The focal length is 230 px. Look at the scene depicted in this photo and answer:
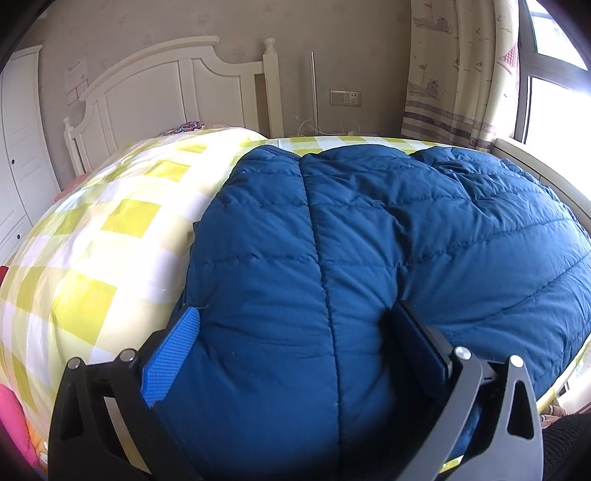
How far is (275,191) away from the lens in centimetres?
16.2

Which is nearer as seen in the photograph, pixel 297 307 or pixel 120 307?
pixel 297 307

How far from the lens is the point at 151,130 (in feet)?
3.191

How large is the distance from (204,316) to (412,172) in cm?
18.2

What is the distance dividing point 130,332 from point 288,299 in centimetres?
11.9

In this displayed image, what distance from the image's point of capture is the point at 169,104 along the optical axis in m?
0.906

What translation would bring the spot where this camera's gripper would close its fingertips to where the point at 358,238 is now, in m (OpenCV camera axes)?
(0.037, -0.039, 0.000)

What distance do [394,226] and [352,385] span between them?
0.321 ft

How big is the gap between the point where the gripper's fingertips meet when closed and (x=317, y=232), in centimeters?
4.4

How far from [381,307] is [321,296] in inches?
1.25

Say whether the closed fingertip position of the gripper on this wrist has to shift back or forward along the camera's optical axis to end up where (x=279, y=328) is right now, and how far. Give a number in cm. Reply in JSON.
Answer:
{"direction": "back", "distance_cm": 3.4}

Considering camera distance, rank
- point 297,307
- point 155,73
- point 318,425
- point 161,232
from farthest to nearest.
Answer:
1. point 155,73
2. point 161,232
3. point 297,307
4. point 318,425

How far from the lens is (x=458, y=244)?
11.9 centimetres

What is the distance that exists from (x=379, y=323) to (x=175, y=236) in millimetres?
190

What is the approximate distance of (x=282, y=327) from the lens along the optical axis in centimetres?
9.7

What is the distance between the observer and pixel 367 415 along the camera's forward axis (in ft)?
0.227

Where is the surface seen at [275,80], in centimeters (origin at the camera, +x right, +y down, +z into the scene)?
(-9.6, -80.0, 90.5)

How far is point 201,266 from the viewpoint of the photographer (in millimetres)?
125

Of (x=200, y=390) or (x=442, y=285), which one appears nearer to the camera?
(x=200, y=390)

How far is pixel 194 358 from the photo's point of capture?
0.090 meters

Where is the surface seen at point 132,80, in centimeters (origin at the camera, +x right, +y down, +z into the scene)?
(-90.0, -90.3, 76.4)

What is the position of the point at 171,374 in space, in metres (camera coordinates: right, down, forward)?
(-0.049, 0.052, 0.071)

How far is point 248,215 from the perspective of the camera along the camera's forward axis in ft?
0.474

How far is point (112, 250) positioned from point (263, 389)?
0.177 meters

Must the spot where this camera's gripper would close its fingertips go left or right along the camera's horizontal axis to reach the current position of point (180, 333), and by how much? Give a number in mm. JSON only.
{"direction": "left", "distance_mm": 49}

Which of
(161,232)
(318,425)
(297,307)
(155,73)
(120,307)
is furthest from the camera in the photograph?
(155,73)

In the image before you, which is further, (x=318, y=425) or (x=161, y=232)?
(x=161, y=232)
